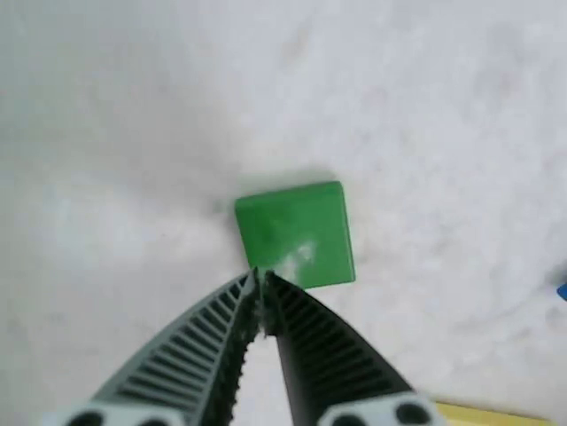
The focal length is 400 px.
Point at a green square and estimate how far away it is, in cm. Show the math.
Position in the image: (294, 230)
Opposite edges: (245, 246), (348, 230)
Size in the image = √((348 − 245)² + (246 − 230)²) = 104 px
True size ≈ 3.6 cm
Distance = focal length × true size / size in the image = 400 × 3.6 / 104 = 13.8 cm
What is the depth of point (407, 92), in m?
0.123
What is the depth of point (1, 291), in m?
0.151
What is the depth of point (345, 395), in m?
0.083
